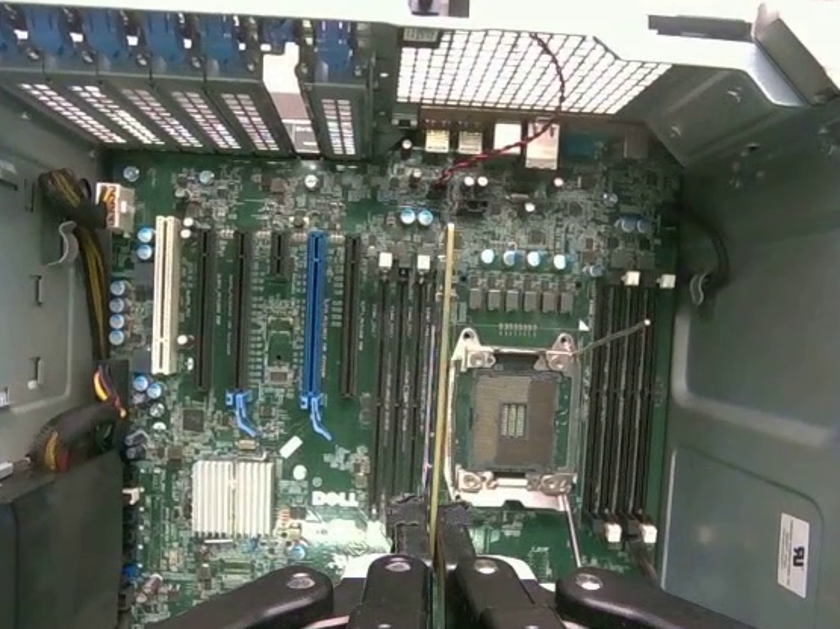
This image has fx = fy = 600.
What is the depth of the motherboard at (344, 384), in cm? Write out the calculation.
True size ≈ 30.6 cm
Edge pixels: (132, 390), (666, 376)
Size in pixels = √((666 − 132)² + (390 − 376)²) = 534 px
Distance = focal length × true size / size in pixels = 600 × 30.6 / 534 = 34.4 cm
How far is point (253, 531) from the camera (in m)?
0.34
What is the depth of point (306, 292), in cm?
33.3
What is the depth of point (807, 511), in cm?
24.1
